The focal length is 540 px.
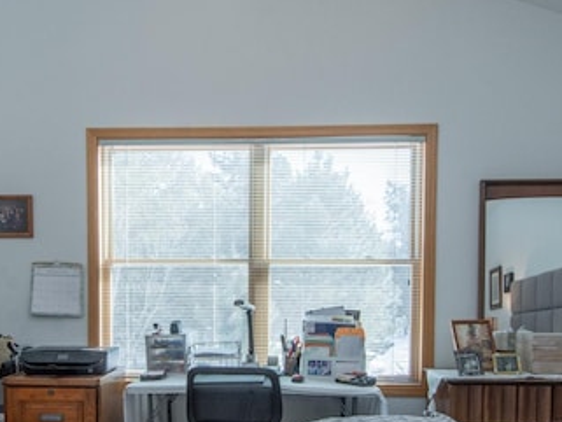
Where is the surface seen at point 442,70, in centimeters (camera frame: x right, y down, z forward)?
(94, -82, 336)

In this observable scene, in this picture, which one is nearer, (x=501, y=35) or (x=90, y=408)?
(x=90, y=408)

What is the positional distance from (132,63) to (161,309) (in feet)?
4.98

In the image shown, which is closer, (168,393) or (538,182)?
(168,393)

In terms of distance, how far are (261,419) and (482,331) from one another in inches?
54.0

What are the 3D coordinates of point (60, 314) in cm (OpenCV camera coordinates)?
(-135, 63, 315)

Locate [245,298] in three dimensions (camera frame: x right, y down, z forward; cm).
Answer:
(-22, 55, 330)

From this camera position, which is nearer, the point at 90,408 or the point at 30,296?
the point at 90,408

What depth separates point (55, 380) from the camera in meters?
2.65

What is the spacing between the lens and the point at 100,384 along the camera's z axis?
268 centimetres

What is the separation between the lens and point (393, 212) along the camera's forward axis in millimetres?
3360

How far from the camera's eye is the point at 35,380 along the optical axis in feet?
8.67

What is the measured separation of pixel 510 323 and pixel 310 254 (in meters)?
1.21

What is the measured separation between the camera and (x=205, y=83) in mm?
3317

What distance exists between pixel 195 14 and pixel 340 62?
92 cm

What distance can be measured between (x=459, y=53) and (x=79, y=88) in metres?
2.30

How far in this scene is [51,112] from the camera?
10.8 ft

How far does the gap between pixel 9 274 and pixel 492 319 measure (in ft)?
9.56

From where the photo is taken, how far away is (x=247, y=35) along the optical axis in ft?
11.0

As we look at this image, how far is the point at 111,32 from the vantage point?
3328 mm

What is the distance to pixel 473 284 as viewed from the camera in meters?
3.26
